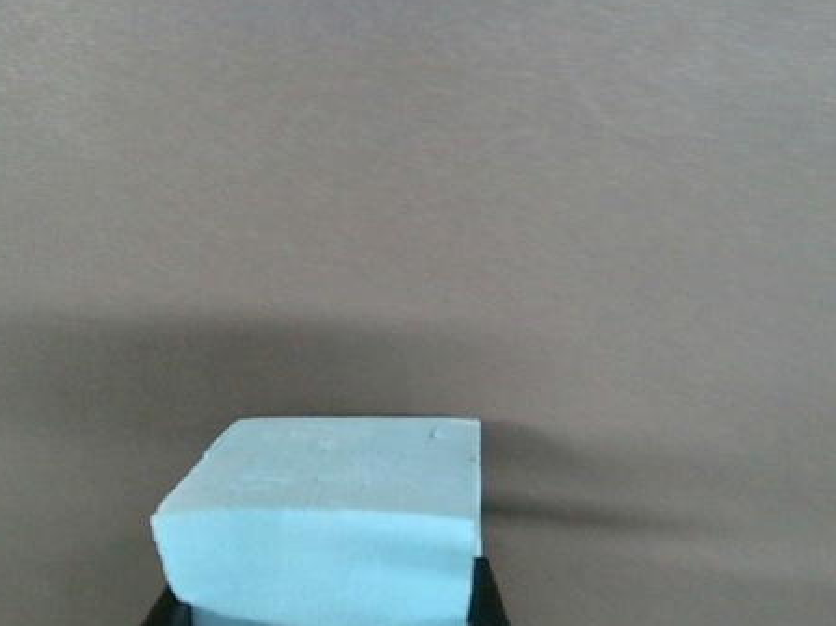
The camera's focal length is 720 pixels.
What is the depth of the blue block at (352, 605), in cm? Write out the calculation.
Real size ~ 4.9 cm
Edges: (192, 605), (467, 605)
Size in the image = 467 - 192 = 275 px
Distance = focal length * real size / size in the image = 720 * 4.9 / 275 = 12.8 cm
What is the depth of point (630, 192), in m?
0.181
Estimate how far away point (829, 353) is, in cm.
18.3
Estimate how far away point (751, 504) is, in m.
0.192
